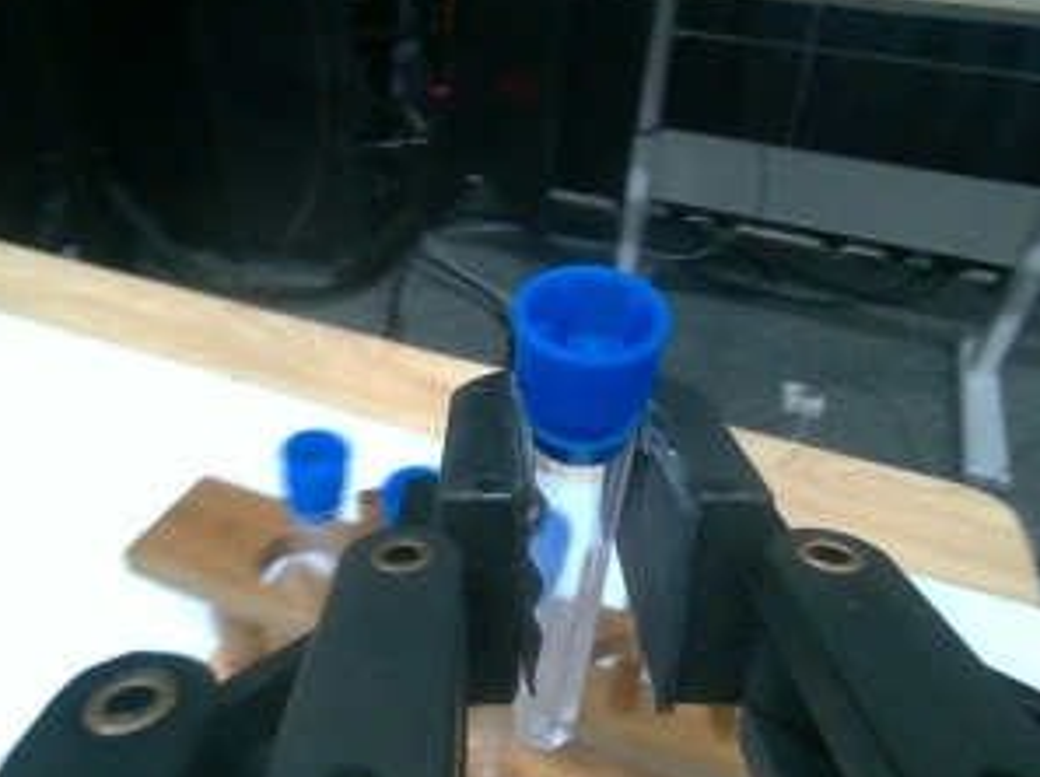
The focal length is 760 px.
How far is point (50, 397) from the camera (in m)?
0.395
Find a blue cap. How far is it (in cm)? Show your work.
Position in the image: (586, 418)
Edge pixels: (593, 267), (593, 463)
Size in the image = 463 - 267 = 196 px
Actual size: about 2.0 cm
Distance from the camera = focal length * actual size / size in the image = 760 * 2.0 / 196 = 7.8 cm
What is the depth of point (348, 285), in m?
1.732
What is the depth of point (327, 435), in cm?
18.4
